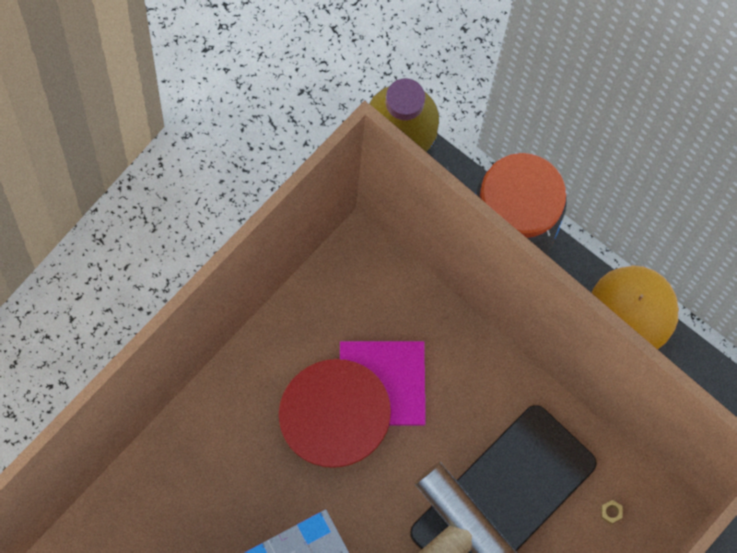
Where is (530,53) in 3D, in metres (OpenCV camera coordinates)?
(0.163, -0.224, 2.114)

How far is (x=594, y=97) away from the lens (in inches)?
82.31

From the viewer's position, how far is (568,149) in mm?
2247

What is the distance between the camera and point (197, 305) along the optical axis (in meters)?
1.542

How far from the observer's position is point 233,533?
5.484 feet

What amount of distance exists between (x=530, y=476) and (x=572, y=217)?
76.0cm

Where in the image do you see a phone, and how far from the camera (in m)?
(520, 478), 1.684 m

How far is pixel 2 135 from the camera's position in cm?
200.3

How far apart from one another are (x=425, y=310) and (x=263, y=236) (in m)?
0.222

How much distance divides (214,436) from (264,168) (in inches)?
30.12

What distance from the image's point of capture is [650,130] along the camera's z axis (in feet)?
6.765

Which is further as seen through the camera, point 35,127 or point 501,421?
point 35,127

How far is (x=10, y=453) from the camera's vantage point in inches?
90.89

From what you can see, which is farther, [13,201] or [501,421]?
[13,201]

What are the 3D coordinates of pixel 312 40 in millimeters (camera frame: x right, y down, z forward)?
(-65, -278, 2463)

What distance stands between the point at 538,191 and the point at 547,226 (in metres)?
0.029

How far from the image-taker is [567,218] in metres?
2.411
